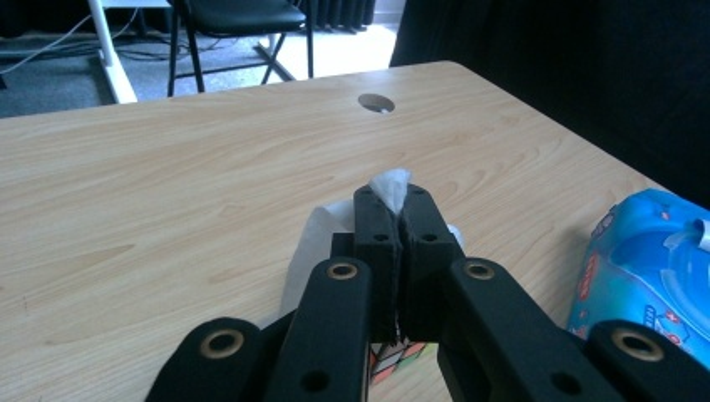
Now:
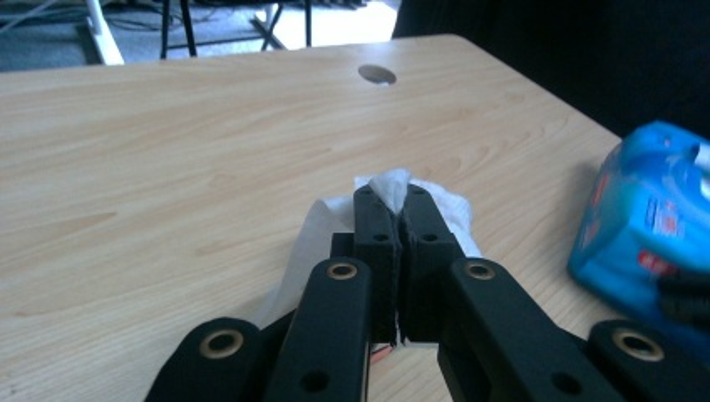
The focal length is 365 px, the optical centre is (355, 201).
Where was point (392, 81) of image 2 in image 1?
[391, 108]
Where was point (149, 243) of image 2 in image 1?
[165, 273]
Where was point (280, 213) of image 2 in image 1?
[286, 241]
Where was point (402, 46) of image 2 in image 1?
[400, 73]
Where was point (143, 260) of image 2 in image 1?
[159, 289]
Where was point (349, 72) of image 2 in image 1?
[349, 102]
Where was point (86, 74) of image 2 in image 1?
[104, 113]
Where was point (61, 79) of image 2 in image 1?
[81, 119]
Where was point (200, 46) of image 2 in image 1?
[206, 74]
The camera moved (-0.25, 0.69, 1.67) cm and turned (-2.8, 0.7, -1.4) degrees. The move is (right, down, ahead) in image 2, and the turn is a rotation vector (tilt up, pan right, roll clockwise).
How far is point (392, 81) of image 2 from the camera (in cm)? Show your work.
Same point in image 1: (391, 108)
Lens distortion: small
Corrected for the turn = (391, 108) rotated by (2.8, -0.7, 1.4) degrees = (389, 90)
Parallax in y = 90 − 81 = 9 px, too small to triangulate
Depth by eye ≈ 45.3 cm
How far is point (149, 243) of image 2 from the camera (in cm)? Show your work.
Same point in image 1: (165, 273)
Lens distortion: small
Corrected for the turn = (165, 273) rotated by (2.8, -0.7, 1.4) degrees = (159, 250)
Parallax in x = 159 − 149 = 10 px
Pixels from centre = 159 − 355 = -196 px
Depth = (focal length × move right − pixels from centre × move ahead) / parallax = (365 × (-0.25) − (-196) × 1.67) / 10 = (-91.25 − (-327.32)) / 10 = 236.07 / 10 = 23.6 cm
